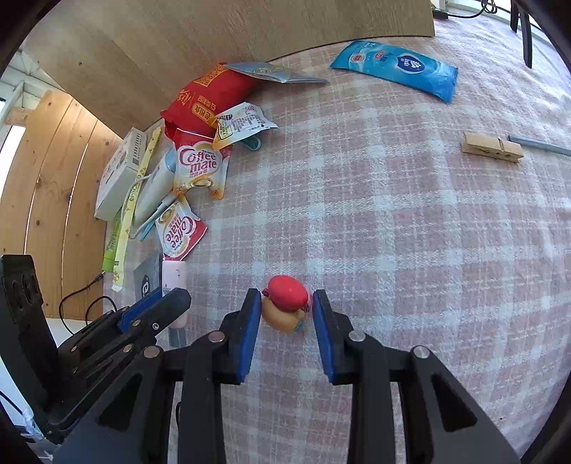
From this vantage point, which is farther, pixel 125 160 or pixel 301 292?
pixel 125 160

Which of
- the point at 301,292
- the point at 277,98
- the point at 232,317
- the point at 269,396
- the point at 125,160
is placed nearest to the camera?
the point at 232,317

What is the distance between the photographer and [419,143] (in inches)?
5.00

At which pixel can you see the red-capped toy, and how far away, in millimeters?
(286, 303), 115 millimeters

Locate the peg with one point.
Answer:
(491, 147)

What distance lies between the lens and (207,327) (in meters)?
0.18

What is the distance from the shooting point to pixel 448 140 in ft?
0.38

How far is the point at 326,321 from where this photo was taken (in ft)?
0.30

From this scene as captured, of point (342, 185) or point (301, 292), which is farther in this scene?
point (342, 185)

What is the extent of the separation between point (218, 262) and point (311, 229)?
0.279ft

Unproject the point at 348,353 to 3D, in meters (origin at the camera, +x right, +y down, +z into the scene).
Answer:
(0.024, 0.043, 0.073)

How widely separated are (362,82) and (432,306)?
18.8 cm

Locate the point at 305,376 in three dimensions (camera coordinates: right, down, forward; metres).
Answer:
(0.014, 0.098, 0.135)

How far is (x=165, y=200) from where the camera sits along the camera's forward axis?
223 mm

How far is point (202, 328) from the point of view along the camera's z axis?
0.18 meters

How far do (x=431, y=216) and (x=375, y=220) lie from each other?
0.129 ft

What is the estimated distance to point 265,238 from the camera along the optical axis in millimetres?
166

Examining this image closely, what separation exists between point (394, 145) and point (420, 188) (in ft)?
0.12

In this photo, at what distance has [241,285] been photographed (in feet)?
0.55
